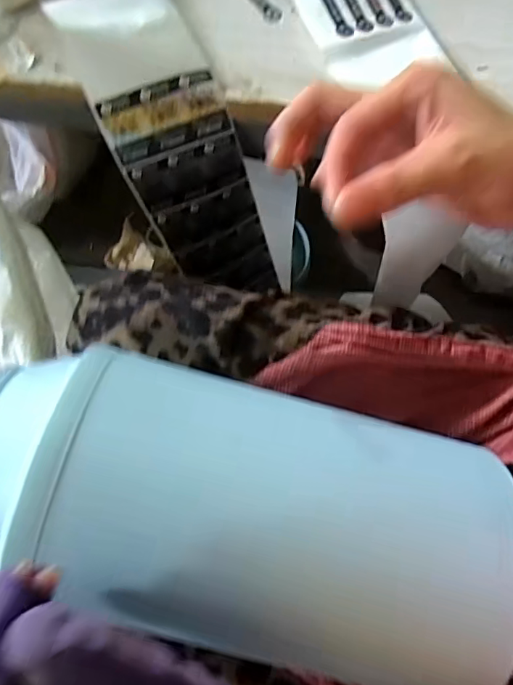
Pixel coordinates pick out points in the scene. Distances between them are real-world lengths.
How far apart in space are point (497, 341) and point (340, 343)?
174mm

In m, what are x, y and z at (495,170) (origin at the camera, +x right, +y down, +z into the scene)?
(0.110, -0.080, 0.234)

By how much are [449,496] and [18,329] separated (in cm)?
34.0

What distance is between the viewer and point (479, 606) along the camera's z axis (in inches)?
11.50

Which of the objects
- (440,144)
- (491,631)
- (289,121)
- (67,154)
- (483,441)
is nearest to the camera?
(440,144)

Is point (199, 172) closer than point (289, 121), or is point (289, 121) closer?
point (289, 121)

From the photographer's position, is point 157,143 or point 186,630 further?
point 157,143

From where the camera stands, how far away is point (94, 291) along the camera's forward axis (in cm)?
40.6

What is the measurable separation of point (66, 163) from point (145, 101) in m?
0.578

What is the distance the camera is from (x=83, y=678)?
0.187 metres

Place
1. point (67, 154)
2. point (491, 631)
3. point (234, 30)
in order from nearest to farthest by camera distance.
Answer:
point (491, 631) → point (234, 30) → point (67, 154)

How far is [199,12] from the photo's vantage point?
16.78 inches

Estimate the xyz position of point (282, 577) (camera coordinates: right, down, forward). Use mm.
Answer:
(14, 127, 290)

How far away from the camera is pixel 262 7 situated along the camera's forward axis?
1.419 ft

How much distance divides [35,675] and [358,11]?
488mm

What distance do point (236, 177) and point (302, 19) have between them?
14.2cm

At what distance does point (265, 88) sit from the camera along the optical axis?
41.0 centimetres

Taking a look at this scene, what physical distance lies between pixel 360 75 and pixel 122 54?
0.196m

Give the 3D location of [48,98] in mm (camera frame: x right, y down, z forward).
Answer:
(-171, -202, 420)

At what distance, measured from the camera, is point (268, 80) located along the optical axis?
0.411m

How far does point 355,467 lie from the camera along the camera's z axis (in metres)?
0.304

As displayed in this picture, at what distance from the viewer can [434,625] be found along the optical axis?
0.960 ft
